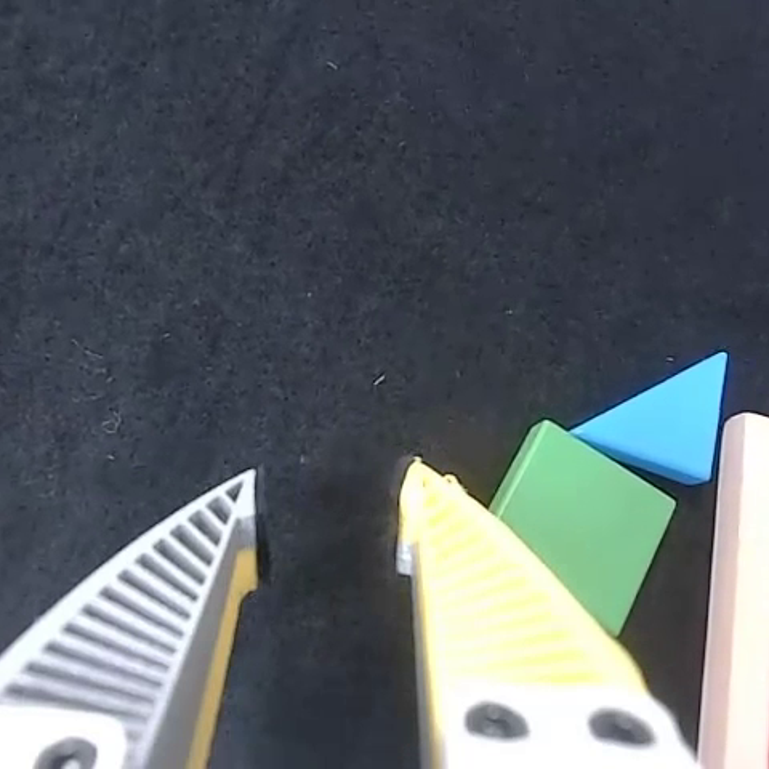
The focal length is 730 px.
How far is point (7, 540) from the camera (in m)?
0.154
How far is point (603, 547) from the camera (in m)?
0.158
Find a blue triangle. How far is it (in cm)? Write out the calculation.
Position in the image: (667, 418)
Endpoints: (647, 390), (697, 484)
Size in pixels = √((697 − 647)² + (484 − 390)²) = 106 px
Actual size ≈ 2.4 cm
Distance from the camera = focal length × actual size / size in pixels = 730 × 2.4 / 106 = 16.5 cm
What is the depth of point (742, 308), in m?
0.192
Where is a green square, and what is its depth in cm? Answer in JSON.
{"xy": [583, 519], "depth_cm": 15.9}
